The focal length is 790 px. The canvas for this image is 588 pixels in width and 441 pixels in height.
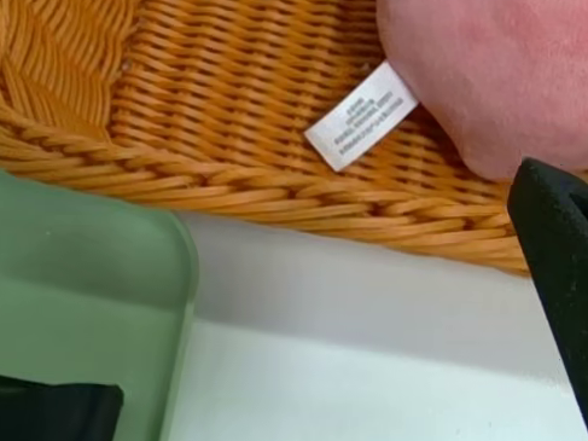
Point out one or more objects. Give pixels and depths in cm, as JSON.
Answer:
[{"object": "pink plush peach", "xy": [569, 4], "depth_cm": 26.0}]

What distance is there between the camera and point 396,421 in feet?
1.00

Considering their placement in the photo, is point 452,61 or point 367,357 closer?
point 452,61

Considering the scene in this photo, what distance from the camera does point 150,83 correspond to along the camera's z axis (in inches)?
12.38

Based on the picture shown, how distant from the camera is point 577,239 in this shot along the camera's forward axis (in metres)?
0.12

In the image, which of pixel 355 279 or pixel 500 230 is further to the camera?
pixel 355 279

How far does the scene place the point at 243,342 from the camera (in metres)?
0.31

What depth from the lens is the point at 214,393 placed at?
0.966 ft

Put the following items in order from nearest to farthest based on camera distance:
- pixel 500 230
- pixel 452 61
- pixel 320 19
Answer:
pixel 500 230
pixel 452 61
pixel 320 19

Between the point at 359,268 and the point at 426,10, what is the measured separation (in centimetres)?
10.5

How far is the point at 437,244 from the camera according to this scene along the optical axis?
0.748 feet

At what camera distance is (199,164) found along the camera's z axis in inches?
8.74

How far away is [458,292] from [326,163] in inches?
2.96

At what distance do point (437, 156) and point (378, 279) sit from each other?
54mm

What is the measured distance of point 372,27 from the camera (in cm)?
34.6

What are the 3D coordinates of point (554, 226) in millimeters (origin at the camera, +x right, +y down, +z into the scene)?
(36, 1, 122)

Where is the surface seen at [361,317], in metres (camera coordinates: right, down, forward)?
(0.025, 0.038, 0.320)

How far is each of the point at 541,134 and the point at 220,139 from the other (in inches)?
4.48
